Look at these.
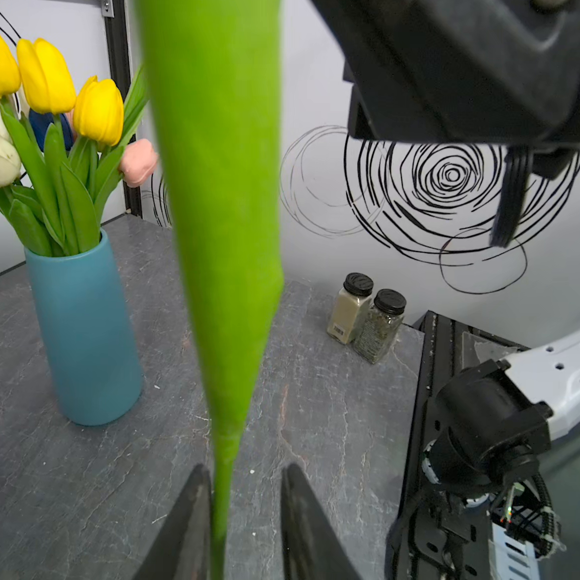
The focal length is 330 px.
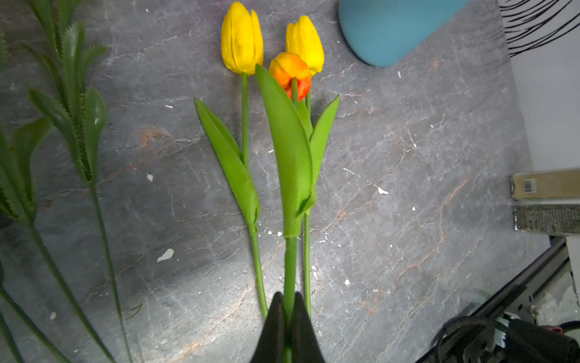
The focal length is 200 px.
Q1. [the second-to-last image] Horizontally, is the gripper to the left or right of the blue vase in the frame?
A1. right

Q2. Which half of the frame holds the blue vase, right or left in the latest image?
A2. right

